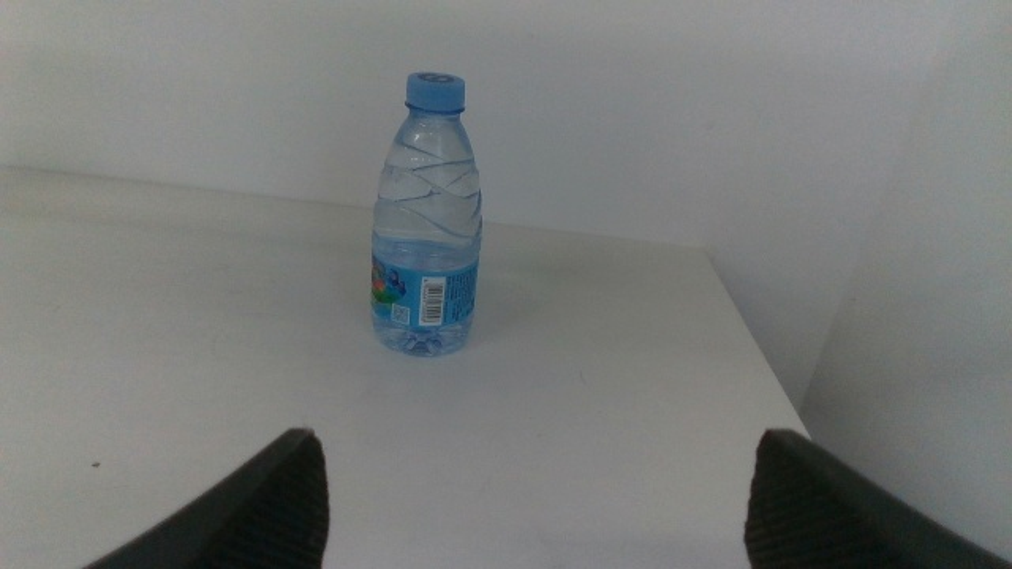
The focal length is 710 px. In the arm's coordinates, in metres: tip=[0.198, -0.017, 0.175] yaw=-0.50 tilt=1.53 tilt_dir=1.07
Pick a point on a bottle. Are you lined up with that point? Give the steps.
Bottle: pixel (427, 212)
Spot straight below the gripper: below the picture
Error right in the picture ≈ -0.048 m
Error up in the picture ≈ 0.303 m
Picture right, in the arm's axes = (cos(yaw), sin(yaw)) = (cos(-0.50), sin(-0.50)) = (0.878, -0.479)
Picture up, in the arm's axes = (-sin(yaw), cos(yaw)) = (0.479, 0.878)
Move = error right × picture right + error up × picture up = -0.048 × (0.878, -0.479) + 0.303 × (0.479, 0.878) = (0.103, 0.289) m
New position = tip + move = (0.198, -0.017) + (0.103, 0.289) = (0.301, 0.272) m
Length of the move = √(0.103² + 0.289²) = 0.307 m
Lined up (within 0.02 m)? 0.307 ≥ 0.02, so no
